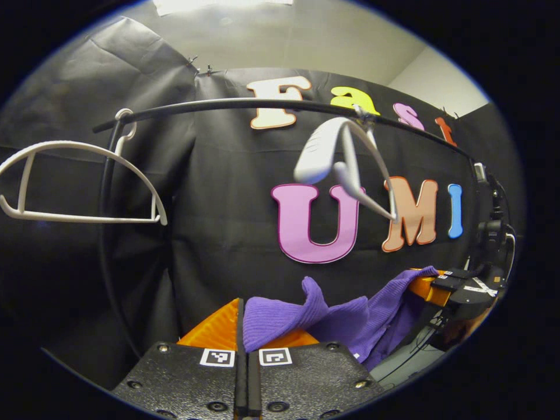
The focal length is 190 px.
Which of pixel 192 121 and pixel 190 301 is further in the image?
pixel 192 121

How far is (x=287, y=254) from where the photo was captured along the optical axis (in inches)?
22.34

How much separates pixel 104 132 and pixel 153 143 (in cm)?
16.5

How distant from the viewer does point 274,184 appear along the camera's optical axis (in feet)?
1.935

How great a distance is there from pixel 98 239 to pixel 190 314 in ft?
1.597

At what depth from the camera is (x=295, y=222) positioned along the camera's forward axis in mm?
581

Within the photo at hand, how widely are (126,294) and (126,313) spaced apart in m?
0.063

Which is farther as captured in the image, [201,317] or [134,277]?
[201,317]

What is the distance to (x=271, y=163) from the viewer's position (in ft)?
1.955

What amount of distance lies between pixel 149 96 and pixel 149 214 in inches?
15.69

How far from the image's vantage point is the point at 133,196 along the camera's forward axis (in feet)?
1.089

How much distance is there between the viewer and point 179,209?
51.9cm

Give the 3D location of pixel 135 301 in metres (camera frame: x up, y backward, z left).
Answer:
(-0.277, -0.317, 0.360)

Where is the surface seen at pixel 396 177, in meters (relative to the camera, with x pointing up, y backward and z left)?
(0.132, -0.579, -0.435)

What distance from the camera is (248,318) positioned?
9.7 centimetres

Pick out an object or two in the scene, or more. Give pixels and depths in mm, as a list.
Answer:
- rail (247, 105): 200 mm

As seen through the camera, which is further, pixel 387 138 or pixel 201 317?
pixel 387 138

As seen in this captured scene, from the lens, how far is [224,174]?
1.869 ft
